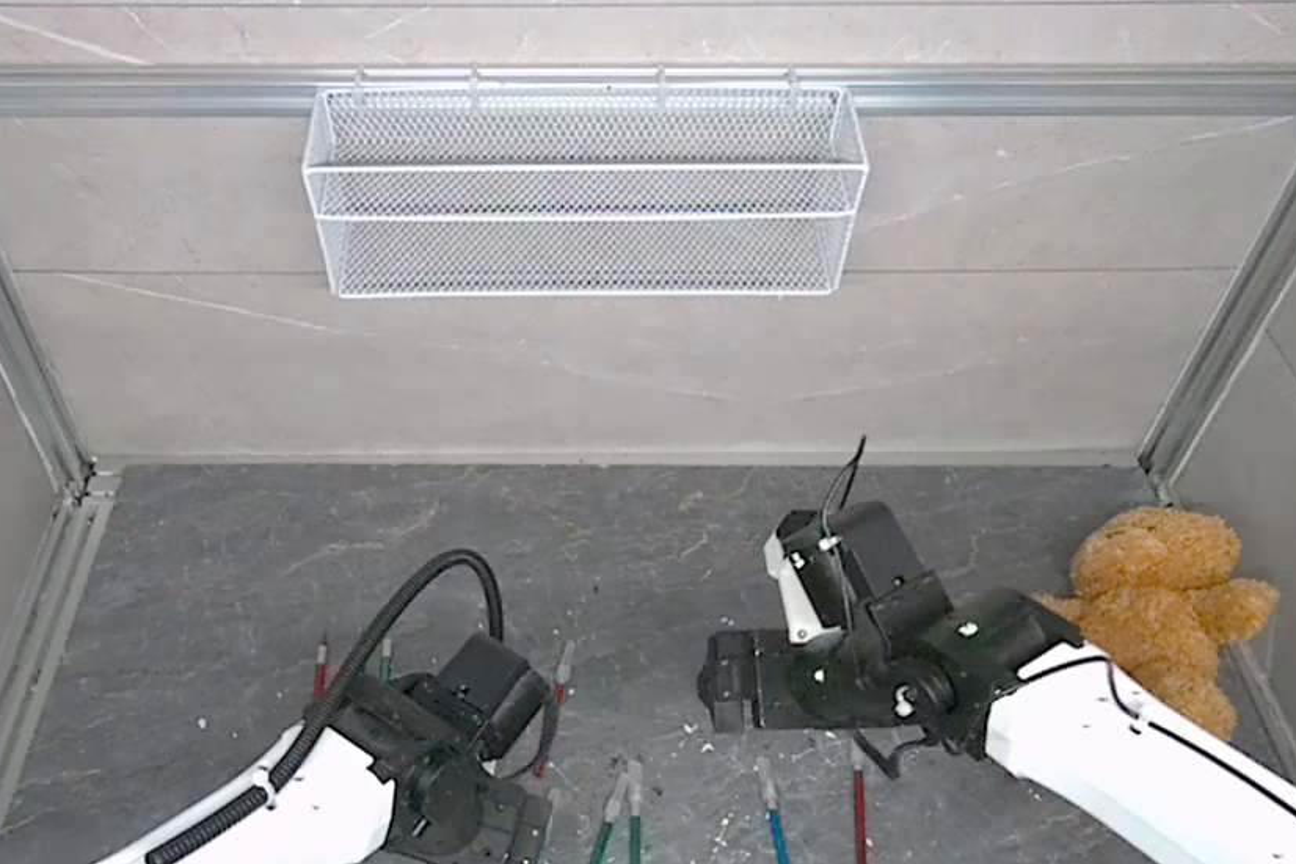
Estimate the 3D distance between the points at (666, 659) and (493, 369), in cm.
35.4
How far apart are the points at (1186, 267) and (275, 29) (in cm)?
85.9
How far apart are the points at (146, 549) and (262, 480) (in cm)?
13.9
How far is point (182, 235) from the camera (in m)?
1.058
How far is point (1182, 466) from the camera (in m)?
1.260
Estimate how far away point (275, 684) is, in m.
1.059
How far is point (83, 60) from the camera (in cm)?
92.4
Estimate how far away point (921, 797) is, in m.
0.984
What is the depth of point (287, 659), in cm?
107.3
